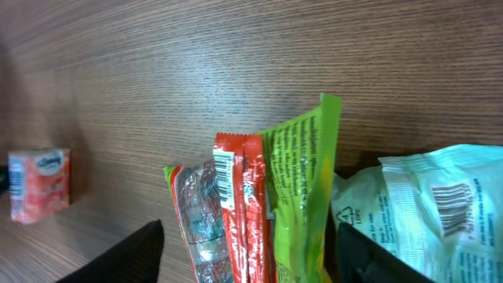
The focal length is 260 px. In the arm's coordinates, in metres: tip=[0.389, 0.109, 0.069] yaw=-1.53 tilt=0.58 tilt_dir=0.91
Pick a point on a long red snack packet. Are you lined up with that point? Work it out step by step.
Long red snack packet: at (240, 164)
Going straight down, the gripper lands at: (279, 208)
Error right in the image ≈ -0.024 m
Error up in the image ≈ 0.019 m
Image right, in the arm's axes = (cos(yaw), sin(yaw)) = (cos(-1.53), sin(-1.53)) = (0.041, -0.999)
Image up, in the arm's axes = (-sin(yaw), cos(yaw)) = (0.999, 0.041)
Move = error right * image right + error up * image up = -0.024 * (0.041, -0.999) + 0.019 * (0.999, 0.041) = (0.018, 0.025) m
New position = tip + move = (0.389, 0.109) + (0.018, 0.025) = (0.407, 0.134) m
Distance to move = sqrt(0.018^2 + 0.025^2) = 0.031 m
Lined up (within 0.02 m)? 0.031 >= 0.02, so no
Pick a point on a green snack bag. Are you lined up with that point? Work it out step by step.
Green snack bag: at (301, 140)
Going straight down, the gripper lands at: (279, 208)
Error right in the image ≈ 0.010 m
Error up in the image ≈ 0.034 m
Image right, in the arm's axes = (cos(yaw), sin(yaw)) = (cos(-1.53), sin(-1.53)) = (0.041, -0.999)
Image up, in the arm's axes = (-sin(yaw), cos(yaw)) = (0.999, 0.041)
Move = error right * image right + error up * image up = 0.010 * (0.041, -0.999) + 0.034 * (0.999, 0.041) = (0.034, -0.009) m
New position = tip + move = (0.389, 0.109) + (0.034, -0.009) = (0.423, 0.100) m
Distance to move = sqrt(0.034^2 + (-0.009)^2) = 0.035 m
Lined up (within 0.02 m)? 0.035 >= 0.02, so no
